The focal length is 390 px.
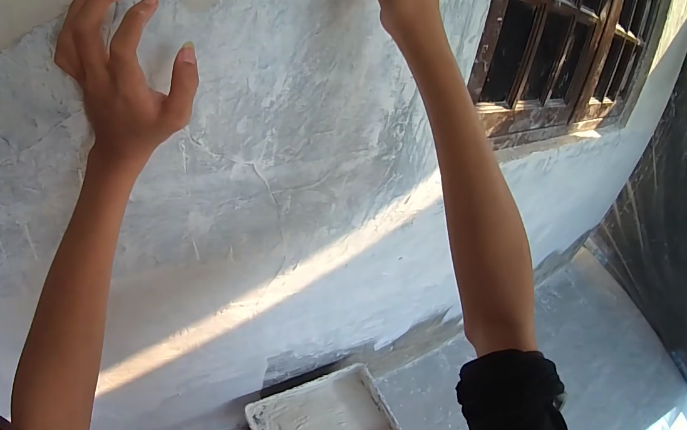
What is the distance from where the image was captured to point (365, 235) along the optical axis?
2.020 feet

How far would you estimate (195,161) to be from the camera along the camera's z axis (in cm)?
36.0

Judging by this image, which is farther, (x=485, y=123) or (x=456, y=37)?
(x=485, y=123)

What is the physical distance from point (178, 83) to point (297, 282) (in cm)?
43.2

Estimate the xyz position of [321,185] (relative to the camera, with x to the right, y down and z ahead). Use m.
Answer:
(-0.028, -0.037, 0.481)

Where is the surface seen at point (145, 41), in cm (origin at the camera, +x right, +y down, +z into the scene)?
(-15.2, -13.7, 25.1)

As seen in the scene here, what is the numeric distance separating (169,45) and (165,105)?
62mm

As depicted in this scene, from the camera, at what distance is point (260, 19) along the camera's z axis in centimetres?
29.1

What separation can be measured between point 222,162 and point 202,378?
595 millimetres

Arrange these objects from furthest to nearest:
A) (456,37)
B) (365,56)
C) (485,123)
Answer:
(485,123)
(456,37)
(365,56)

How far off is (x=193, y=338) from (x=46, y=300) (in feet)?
1.400

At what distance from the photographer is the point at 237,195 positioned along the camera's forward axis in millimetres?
423

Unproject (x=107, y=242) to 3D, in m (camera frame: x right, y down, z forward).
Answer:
(-0.176, 0.024, 0.250)

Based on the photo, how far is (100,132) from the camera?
0.831 feet

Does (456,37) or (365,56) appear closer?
(365,56)

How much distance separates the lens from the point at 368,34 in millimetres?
358

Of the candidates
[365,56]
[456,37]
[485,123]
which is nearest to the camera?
[365,56]

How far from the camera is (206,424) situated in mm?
1090

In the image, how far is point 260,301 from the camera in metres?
0.613

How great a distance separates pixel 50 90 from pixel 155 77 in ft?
0.304

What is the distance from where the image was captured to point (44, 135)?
0.820 feet

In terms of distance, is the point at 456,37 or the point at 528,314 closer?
the point at 528,314

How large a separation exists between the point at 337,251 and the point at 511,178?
414 millimetres
